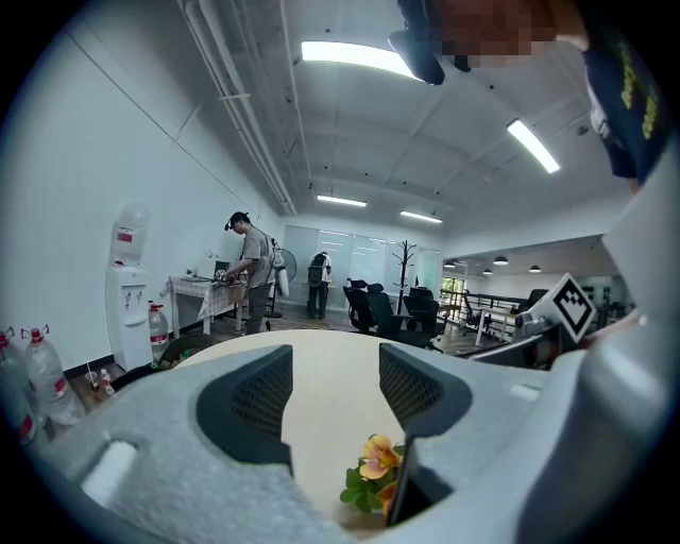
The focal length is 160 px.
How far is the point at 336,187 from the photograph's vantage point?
4.478 m

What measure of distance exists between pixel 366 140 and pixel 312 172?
5.589ft

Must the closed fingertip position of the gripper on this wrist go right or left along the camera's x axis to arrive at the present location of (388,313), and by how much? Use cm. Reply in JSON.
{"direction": "right", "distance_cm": 62.5}

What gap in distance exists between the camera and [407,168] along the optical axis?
3360mm

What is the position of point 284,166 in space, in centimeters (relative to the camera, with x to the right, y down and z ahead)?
(-141.2, -257.1, 349.1)

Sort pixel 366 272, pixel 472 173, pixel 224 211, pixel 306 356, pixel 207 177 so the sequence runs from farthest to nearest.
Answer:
pixel 366 272 > pixel 472 173 > pixel 224 211 > pixel 207 177 > pixel 306 356

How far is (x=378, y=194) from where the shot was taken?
15.016 feet

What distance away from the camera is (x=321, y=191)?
4819mm

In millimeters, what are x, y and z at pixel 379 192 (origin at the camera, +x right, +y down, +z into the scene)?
(1154, -2270, 4440)

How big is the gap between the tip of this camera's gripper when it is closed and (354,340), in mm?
737

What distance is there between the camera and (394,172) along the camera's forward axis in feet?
11.818

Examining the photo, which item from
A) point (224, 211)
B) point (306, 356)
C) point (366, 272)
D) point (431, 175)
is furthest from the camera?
point (366, 272)

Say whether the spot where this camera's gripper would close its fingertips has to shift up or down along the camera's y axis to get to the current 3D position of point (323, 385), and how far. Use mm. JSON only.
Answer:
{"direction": "down", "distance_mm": 276}

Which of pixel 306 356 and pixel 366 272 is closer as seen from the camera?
pixel 306 356

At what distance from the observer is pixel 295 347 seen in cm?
58.2

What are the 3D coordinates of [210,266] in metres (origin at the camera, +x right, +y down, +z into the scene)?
(-1.585, -0.037, 1.651)

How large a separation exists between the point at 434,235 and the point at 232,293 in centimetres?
603.9

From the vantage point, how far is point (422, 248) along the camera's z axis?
518.1 centimetres

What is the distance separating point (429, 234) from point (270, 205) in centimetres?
522.5

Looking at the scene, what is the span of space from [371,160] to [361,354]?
13.194ft

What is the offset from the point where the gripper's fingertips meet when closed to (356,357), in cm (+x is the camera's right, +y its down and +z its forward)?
(5.4, 30.2, 48.6)

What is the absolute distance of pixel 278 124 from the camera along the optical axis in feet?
6.596

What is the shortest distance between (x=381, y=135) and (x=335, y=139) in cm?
97.8

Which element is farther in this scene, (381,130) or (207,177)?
(381,130)

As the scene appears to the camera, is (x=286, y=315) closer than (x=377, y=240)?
Yes

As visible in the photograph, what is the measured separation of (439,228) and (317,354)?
20.483ft

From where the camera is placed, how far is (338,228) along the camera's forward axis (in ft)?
16.314
